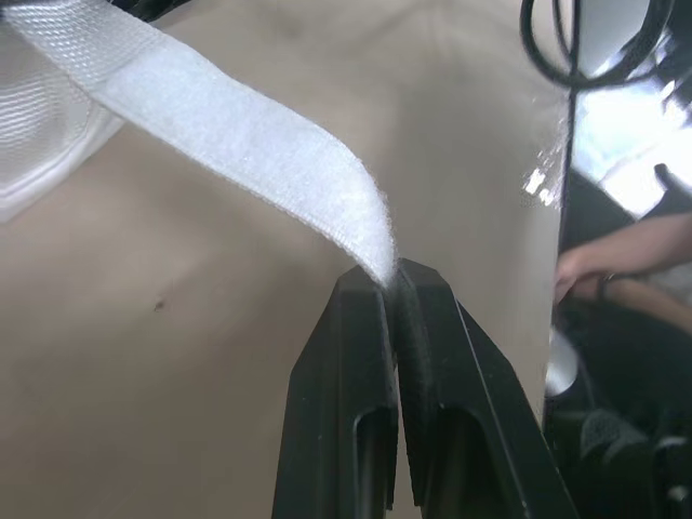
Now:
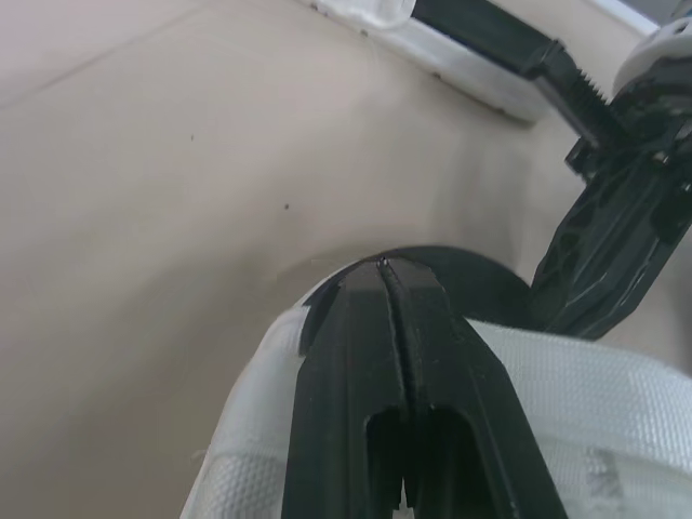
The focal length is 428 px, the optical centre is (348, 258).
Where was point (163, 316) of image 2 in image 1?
out of view
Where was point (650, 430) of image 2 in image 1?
out of view
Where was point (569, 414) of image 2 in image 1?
out of view
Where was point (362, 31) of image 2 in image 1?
out of view
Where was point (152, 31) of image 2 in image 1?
out of view
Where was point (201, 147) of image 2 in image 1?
out of view
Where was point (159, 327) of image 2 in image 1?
out of view
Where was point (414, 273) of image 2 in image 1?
on the gripper
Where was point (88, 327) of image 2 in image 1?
out of view
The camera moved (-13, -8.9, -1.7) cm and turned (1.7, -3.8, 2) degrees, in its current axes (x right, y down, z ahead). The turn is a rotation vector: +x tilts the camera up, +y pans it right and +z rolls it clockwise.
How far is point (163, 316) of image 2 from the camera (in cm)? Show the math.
Same point in image 1: out of view, so can't triangulate
Depth ≈ 13.6 cm
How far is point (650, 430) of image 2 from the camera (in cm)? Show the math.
Same point in image 1: out of view, so can't triangulate
Depth ≈ 8.1 cm
